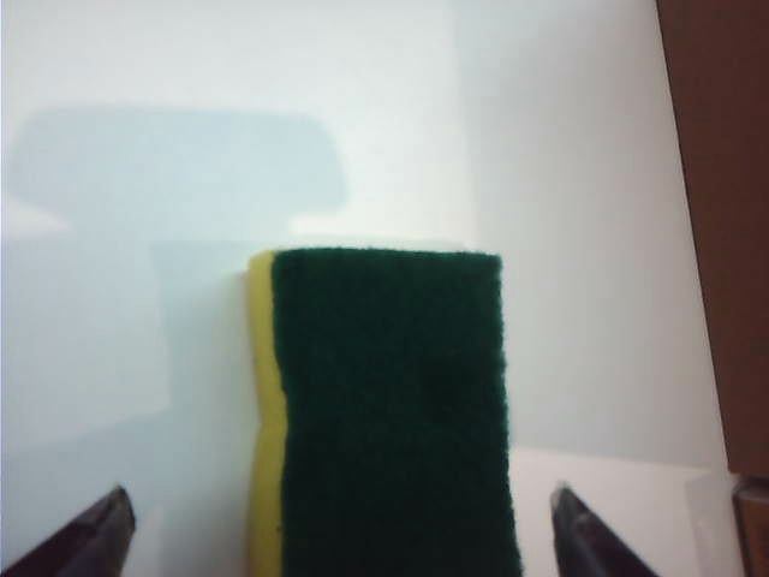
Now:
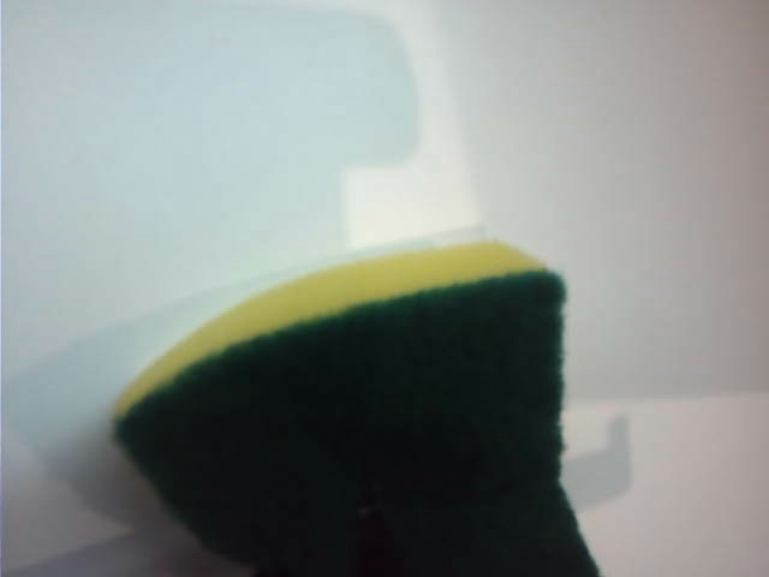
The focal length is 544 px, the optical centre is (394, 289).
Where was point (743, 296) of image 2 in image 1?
[637, 402]
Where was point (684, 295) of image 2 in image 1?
[598, 395]
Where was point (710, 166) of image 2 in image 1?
[618, 316]
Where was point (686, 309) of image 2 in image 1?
[600, 404]
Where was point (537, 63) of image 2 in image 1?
[520, 244]
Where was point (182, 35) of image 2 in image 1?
[341, 212]
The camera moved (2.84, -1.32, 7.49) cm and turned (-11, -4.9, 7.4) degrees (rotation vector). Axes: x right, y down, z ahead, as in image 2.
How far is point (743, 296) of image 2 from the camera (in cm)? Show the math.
Same point in image 1: (637, 402)
Lens distortion: small
Without the rotation = (637, 402) rotated by (11, 4.9, -7.4) degrees = (697, 263)
Disparity in x = 697 - 743 = -46 px
Pixels from centre = 697 - 394 = 303 px
Depth = (focal length × move right - pixels from centre × move ahead) / disparity = (544 × 2.84 - 303 × 7.49) / (-46) = (1544.96 - 2269.47) / (-46) = -724.51 / (-46) = 15.8 cm
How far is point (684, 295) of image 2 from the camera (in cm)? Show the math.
Same point in image 1: (598, 395)
Lens distortion: small
Without the rotation = (598, 395) rotated by (11, 4.9, -7.4) degrees = (655, 261)
Disparity in y = 261 - 295 = -34 px
Pixels from centre = 261 - 289 = -28 px
Depth = (focal length × move down - pixels from centre × move ahead) / disparity = (544 × (-1.32) - (-28) × 7.49) / (-34) = (-718.08 - (-209.72)) / (-34) = -508.36 / (-34) = 15.0 cm
